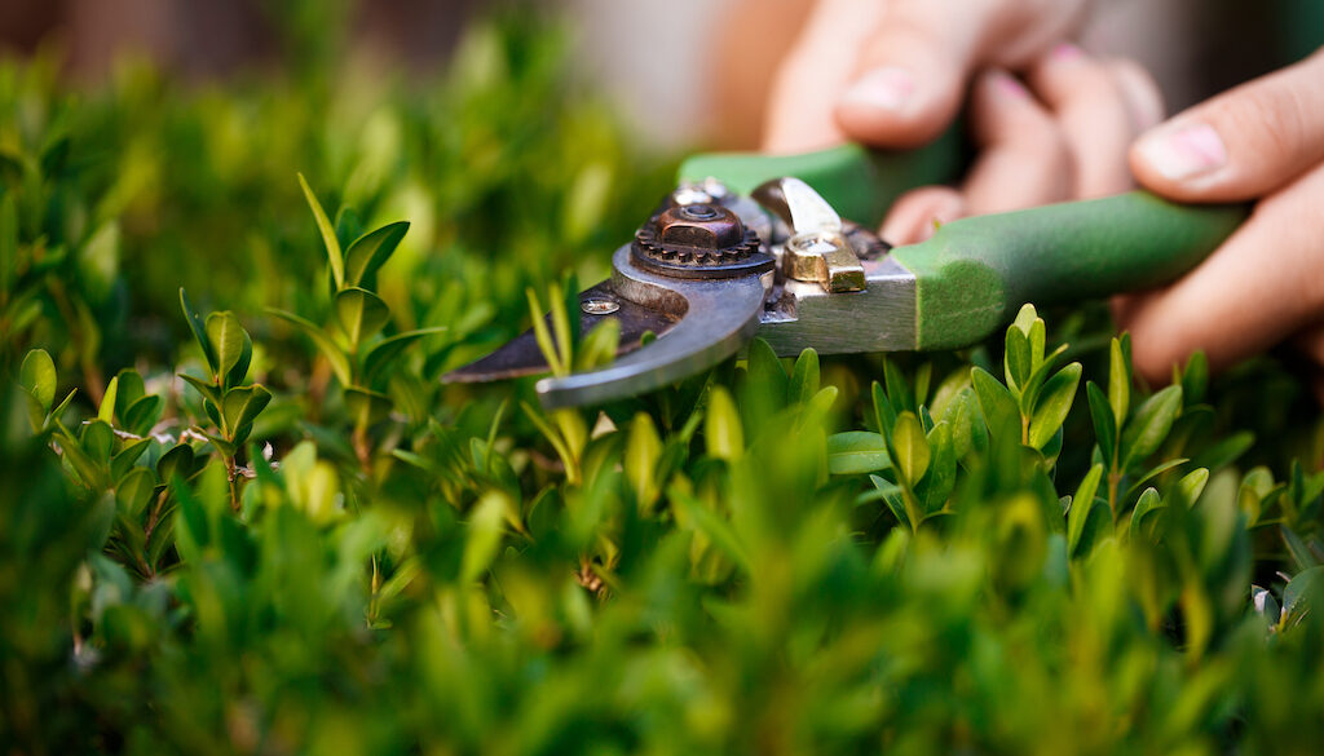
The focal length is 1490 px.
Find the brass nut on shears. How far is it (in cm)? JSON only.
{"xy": [824, 261], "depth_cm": 31.0}
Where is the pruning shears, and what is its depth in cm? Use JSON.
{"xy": [847, 270], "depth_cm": 30.6}
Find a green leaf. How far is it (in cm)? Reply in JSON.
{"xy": [326, 233], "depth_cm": 28.7}
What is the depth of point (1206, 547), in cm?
23.3
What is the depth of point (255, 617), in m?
0.229
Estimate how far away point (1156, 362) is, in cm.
37.4
